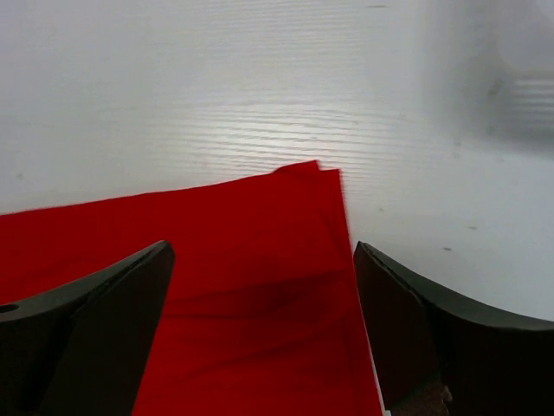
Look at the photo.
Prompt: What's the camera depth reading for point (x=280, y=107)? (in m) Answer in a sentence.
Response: The depth is 0.240 meters.

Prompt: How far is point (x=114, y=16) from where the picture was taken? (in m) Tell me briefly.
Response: Depth: 0.253 meters.

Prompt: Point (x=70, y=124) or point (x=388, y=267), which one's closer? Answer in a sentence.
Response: The closer one is point (x=388, y=267).

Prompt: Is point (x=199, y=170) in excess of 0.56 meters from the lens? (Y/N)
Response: N

